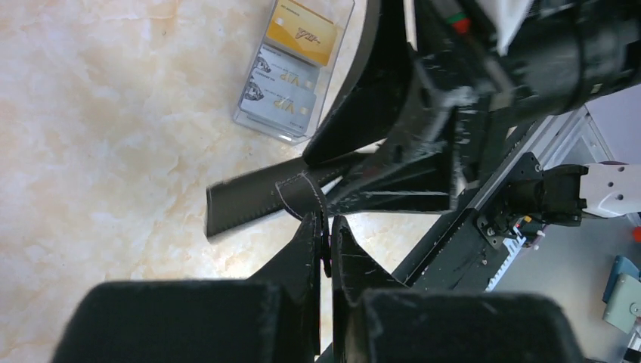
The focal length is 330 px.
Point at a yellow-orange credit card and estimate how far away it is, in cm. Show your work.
Pixel: (301, 32)
Opposite edges: (272, 17), (332, 47)
Size in pixels = √((332 − 272)² + (47 − 17)²) = 67 px
Real size ≈ 8.4 cm
Depth = focal length × real size / size in pixels = 330 × 8.4 / 67 = 41.4 cm
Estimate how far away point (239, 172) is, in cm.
41.0
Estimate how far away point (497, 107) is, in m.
0.117
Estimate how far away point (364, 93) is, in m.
0.179
